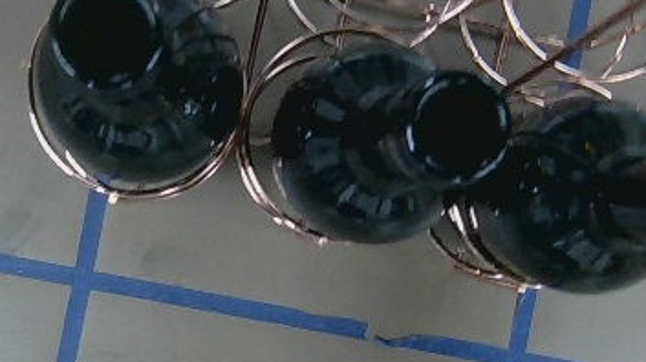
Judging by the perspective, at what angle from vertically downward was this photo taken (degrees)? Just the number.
8

